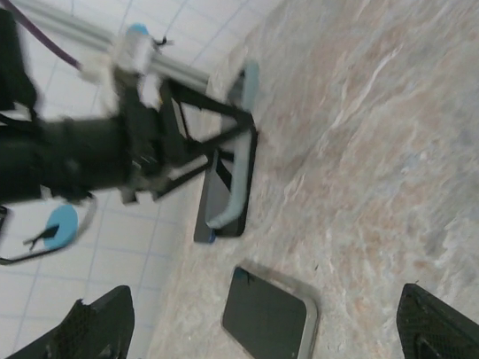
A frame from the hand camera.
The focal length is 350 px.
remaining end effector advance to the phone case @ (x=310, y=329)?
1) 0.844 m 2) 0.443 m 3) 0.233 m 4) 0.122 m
4)
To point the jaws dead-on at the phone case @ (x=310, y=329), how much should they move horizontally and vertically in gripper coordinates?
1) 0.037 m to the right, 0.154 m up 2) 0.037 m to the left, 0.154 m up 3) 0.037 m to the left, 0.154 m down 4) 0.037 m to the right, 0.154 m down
4)
